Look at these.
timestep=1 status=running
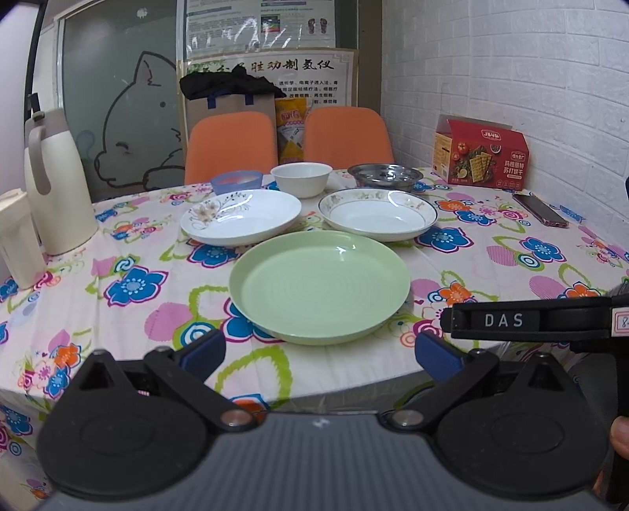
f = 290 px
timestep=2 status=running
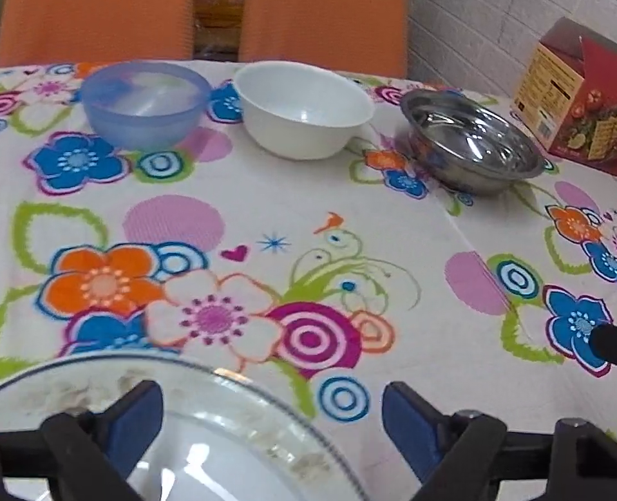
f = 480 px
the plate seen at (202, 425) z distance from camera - 7.0 inches.
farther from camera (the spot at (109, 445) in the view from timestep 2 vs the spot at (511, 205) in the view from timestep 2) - The spot at (511, 205) in the view from timestep 2.
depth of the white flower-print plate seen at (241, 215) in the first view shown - 17.8 inches.
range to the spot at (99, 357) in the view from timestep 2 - 6.8 inches.
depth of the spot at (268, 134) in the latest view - 13.7 inches.
